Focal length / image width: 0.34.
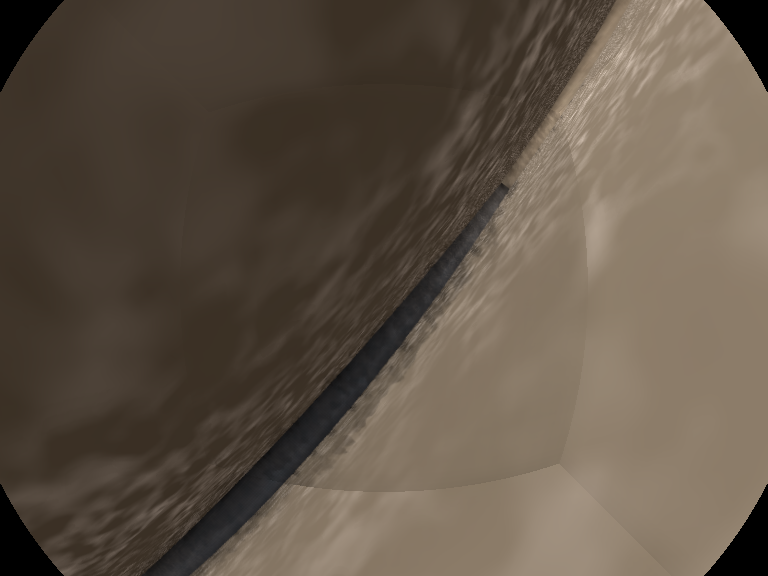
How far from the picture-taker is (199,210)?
0.045 m

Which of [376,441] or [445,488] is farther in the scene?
[376,441]

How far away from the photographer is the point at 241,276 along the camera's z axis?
7.6 cm

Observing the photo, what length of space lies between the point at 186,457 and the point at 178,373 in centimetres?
11.4

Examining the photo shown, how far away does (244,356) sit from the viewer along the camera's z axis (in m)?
0.114

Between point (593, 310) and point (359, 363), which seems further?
point (359, 363)

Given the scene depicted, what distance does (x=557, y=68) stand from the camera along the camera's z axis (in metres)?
0.326

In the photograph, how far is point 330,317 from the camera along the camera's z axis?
215mm

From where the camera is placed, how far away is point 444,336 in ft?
0.993

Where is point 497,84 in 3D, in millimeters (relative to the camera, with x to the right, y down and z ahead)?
(86, -155, 141)

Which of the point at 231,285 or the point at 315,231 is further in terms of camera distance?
the point at 315,231

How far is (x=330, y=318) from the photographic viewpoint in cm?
21.7

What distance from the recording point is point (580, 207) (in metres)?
0.137

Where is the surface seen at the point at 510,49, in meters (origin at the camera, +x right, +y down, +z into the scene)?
(0.085, -0.161, 0.107)

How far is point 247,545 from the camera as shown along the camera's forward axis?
0.672 ft

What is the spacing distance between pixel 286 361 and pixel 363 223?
4.85 inches

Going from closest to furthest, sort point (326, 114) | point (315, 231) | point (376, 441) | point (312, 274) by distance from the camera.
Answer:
1. point (326, 114)
2. point (315, 231)
3. point (312, 274)
4. point (376, 441)

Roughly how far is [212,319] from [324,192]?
59 millimetres

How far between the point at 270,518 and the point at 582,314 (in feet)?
1.565

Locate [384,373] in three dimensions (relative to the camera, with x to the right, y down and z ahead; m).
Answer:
(0.001, 0.222, 0.650)

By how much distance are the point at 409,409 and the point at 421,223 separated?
18.6cm

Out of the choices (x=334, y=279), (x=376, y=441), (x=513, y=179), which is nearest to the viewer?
(x=334, y=279)

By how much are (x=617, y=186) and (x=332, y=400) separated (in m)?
0.835
